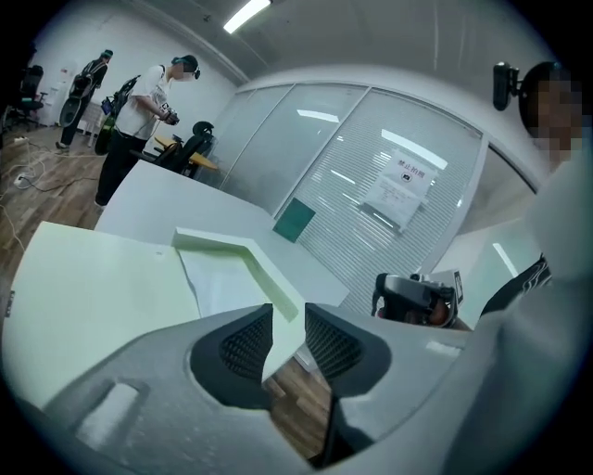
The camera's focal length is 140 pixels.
<question>please estimate depth for the surface at <398, 208>
(in millimetres)</question>
<answer>774</answer>
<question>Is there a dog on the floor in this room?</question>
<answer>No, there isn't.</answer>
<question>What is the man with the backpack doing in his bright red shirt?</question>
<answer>His shirt is white, not red, and he is standing with his head bent down, looking toward his hands.</answer>
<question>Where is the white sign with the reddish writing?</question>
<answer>The sign is on the glass partition wall.</answer>
